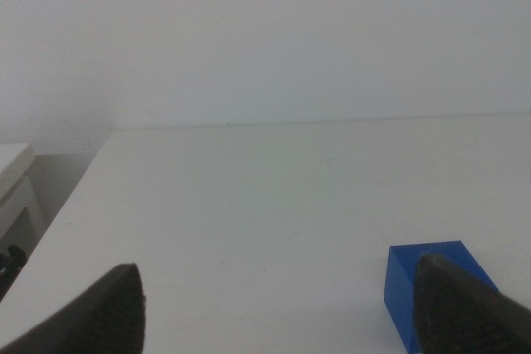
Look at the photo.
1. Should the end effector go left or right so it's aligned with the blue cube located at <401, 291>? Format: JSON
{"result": "right"}
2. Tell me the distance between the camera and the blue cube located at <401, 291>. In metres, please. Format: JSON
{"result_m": 0.299}
